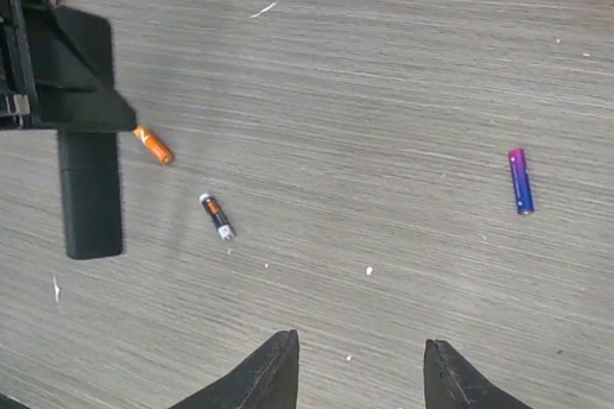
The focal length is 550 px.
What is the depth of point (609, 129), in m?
0.350
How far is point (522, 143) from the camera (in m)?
0.365
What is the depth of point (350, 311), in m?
0.382
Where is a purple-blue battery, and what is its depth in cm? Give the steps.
Location: (517, 158)
Opposite edges: (515, 150), (526, 214)
Span in the image = √((526 - 515)² + (214 - 150)²) = 65 px
Physical span ≈ 4.3 cm
Distance = focal length × physical span / span in the image = 550 × 4.3 / 65 = 36.4 cm
